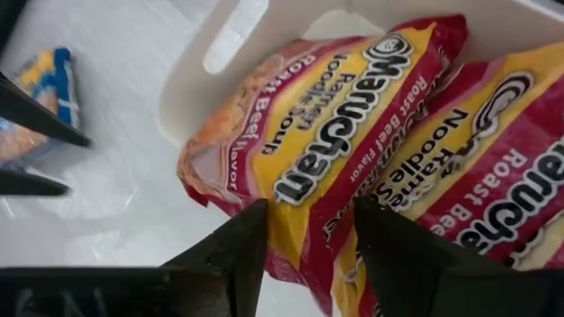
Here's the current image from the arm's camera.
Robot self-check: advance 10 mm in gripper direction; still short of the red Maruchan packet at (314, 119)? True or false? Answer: True
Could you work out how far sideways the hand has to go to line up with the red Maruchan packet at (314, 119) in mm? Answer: 2 mm right
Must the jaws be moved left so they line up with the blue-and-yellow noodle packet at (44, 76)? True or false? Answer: True
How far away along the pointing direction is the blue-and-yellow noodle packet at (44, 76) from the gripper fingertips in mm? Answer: Roughly 203 mm
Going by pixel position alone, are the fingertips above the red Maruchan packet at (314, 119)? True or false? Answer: False
